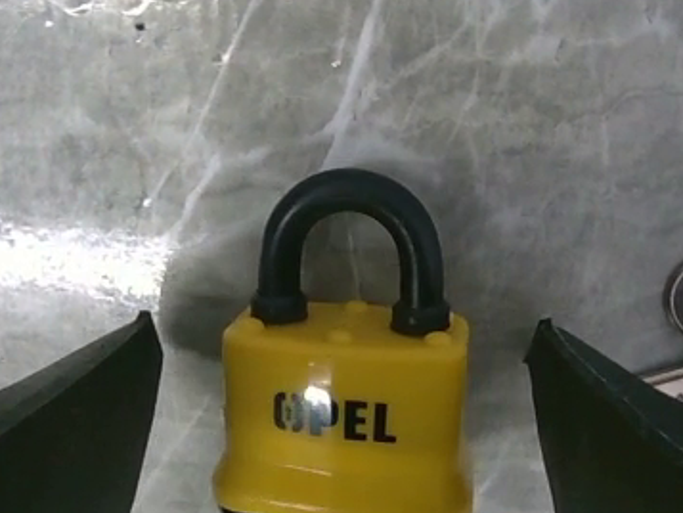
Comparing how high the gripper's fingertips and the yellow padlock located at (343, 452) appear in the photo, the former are higher.
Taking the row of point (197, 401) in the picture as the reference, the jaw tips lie above it.
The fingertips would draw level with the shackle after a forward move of 11 mm.
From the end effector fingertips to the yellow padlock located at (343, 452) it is 25 mm.
